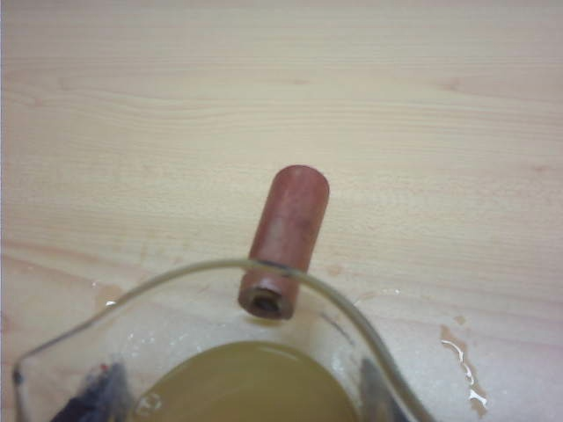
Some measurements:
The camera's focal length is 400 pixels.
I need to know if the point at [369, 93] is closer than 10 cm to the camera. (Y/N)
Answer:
N
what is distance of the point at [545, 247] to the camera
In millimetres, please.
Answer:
151 mm
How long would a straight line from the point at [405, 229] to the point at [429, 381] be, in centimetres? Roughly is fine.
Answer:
6 cm
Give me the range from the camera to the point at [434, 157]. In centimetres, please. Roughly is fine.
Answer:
19 cm
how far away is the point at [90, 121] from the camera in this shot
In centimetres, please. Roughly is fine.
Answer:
24 cm
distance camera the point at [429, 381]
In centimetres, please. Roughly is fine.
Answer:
12 cm
